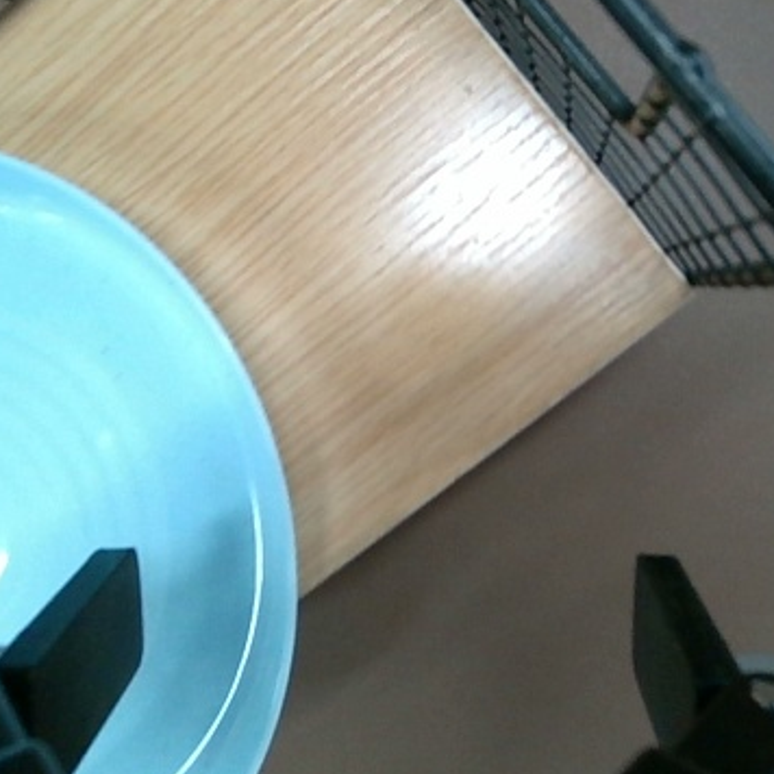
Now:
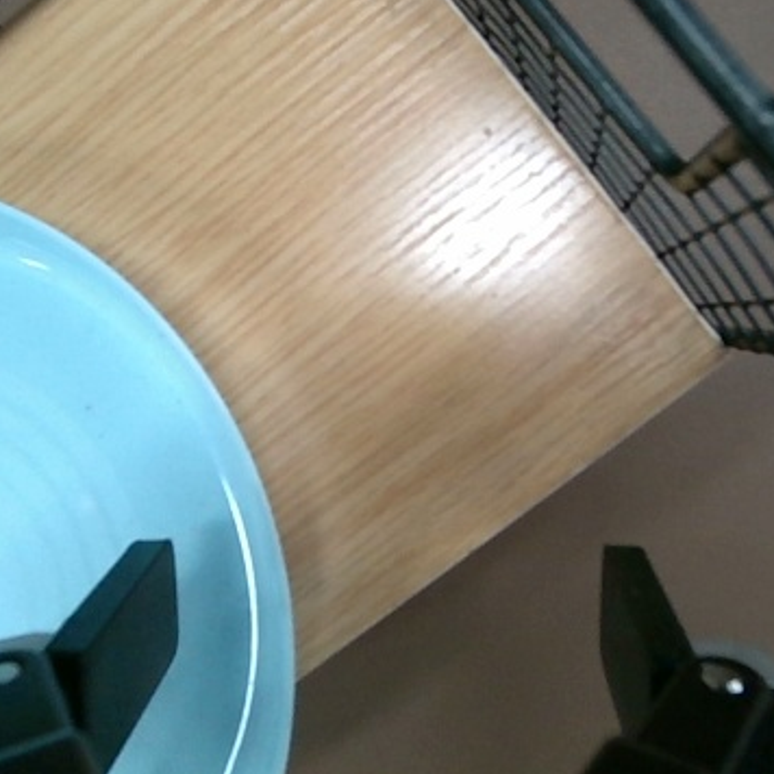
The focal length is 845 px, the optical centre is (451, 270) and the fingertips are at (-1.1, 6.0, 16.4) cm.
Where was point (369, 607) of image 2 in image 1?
[366, 528]
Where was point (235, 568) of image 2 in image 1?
[241, 495]
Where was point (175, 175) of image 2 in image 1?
[180, 134]
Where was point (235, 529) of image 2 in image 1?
[241, 460]
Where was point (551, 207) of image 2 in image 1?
[528, 159]
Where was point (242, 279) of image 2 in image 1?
[244, 230]
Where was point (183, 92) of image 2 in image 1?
[186, 57]
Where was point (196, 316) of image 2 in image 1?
[203, 264]
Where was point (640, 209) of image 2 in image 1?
[609, 159]
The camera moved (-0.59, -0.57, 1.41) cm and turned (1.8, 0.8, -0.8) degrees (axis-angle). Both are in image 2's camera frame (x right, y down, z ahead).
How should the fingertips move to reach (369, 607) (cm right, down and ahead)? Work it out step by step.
Same point in image 1: (366, 528)
Lens distortion: small
Corrected for the turn = (366, 528) rotated by (-1.8, -0.8, 0.8) degrees = (349, 556)
Disparity in y = 556 - 607 = -51 px
Pixels from centre = 556 - 270 = 286 px
Depth = (focal length * move down - pixels from centre * move ahead) / disparity = (845 * (-0.57) - 286 * 1.41) / (-51) = (-481.65 - 403.26) / (-51) = -884.91 / (-51) = 17.4 cm
Right of the camera = (x - centre x) * depth / focal length = (369 - 451) * 17.4 / 845 = -1.7 cm
Down from the camera = (y - centre y) * depth / focal length = (607 - 270) * 17.4 / 845 = 6.9 cm
From the fingertips = (right, down, depth) - fingertips = (-1.7, 6.9, 17.4) - (-1.1, 6.0, 16.4) = (-0.6, 0.9, 1.0) cm
Between the fingers? maybe
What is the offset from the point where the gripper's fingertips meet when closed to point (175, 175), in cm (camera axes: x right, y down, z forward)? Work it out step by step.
Same point in image 1: (180, 134)
Lens distortion: small
Corrected for the turn = (180, 134) rotated by (-1.8, -0.8, 0.8) degrees = (170, 157)
Disparity in y = 157 - 175 = -18 px
Pixels from centre = 157 - 270 = -113 px
Depth = (focal length * move down - pixels from centre * move ahead) / disparity = (845 * (-0.57) - (-113) * 1.41) / (-18) = (-481.65 - (-159.33)) / (-18) = -322.32 / (-18) = 17.9 cm
Right of the camera = (x - centre x) * depth / focal length = (175 - 451) * 17.9 / 845 = -5.8 cm
Down from the camera = (y - centre y) * depth / focal length = (175 - 270) * 17.9 / 845 = -2.0 cm
From the fingertips = (right, down, depth) - fingertips = (-5.8, -2.0, 17.9) - (-1.1, 6.0, 16.4) = (-4.7, -8.0, 1.5) cm
Between the fingers? no
